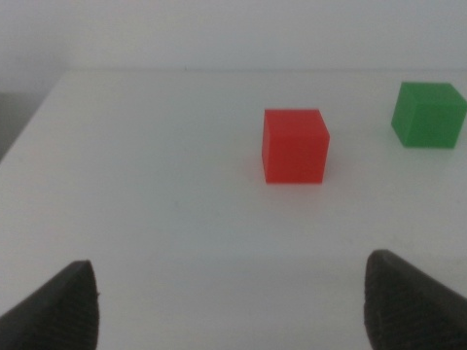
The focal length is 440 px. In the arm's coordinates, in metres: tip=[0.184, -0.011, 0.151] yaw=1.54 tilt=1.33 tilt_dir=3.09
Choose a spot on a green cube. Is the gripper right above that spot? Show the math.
Green cube: at (430, 115)
Spot straight below the gripper: below the image
Offset right in the image ≈ 0.205 m
Offset up in the image ≈ 0.301 m
Image right, in the arm's axes = (cos(yaw), sin(yaw)) = (cos(1.54), sin(1.54)) = (0.031, 1.000)
Image up, in the arm's axes = (-sin(yaw), cos(yaw)) = (-1.000, 0.031)
Move = offset right · image right + offset up · image up = 0.205 · (0.031, 1.000) + 0.301 · (-1.000, 0.031) = (-0.295, 0.214) m
New position = tip + move = (0.184, -0.011) + (-0.295, 0.214) = (-0.111, 0.203) m
Length of the move = √((-0.295)² + 0.214²) = 0.364 m
Lined up (within 0.02 m)? 0.364 ≥ 0.02, so no
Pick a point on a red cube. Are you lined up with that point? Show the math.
Red cube: at (296, 146)
Spot straight below the gripper: below the image
Offset right in the image ≈ 0.066 m
Offset up in the image ≈ 0.240 m
Image right, in the arm's axes = (cos(yaw), sin(yaw)) = (cos(1.54), sin(1.54)) = (0.031, 1.000)
Image up, in the arm's axes = (-sin(yaw), cos(yaw)) = (-1.000, 0.031)
Move = offset right · image right + offset up · image up = 0.066 · (0.031, 1.000) + 0.240 · (-1.000, 0.031) = (-0.238, 0.073) m
New position = tip + move = (0.184, -0.011) + (-0.238, 0.073) = (-0.054, 0.062) m
Length of the move = √((-0.238)² + 0.073²) = 0.249 m
Lined up (within 0.02 m)? 0.249 ≥ 0.02, so no
